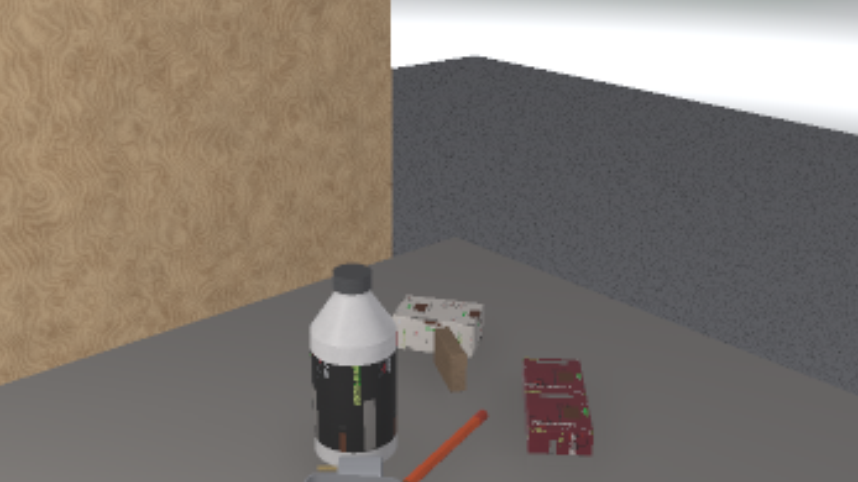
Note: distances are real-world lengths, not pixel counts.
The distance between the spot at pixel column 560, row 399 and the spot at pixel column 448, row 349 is 11.3cm.
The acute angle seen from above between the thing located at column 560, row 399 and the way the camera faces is 3°.
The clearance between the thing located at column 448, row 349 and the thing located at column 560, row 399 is 5.3cm.
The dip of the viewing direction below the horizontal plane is 21°.
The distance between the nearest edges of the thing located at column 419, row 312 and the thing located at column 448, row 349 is 1.1cm.
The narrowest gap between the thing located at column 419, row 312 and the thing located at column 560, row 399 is 5.9cm.
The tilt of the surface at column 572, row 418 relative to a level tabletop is 1°.
